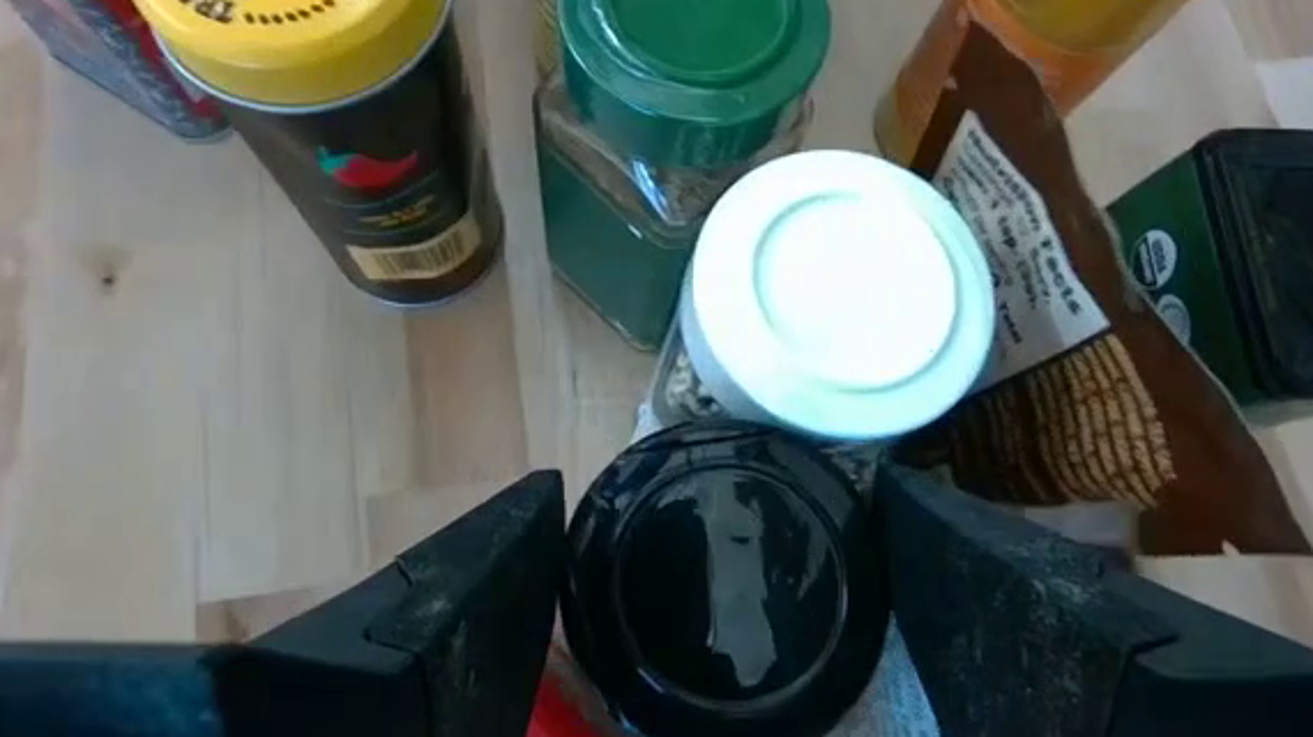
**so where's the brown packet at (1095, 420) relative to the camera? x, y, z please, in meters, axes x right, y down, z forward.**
[0.069, 0.008, 0.112]

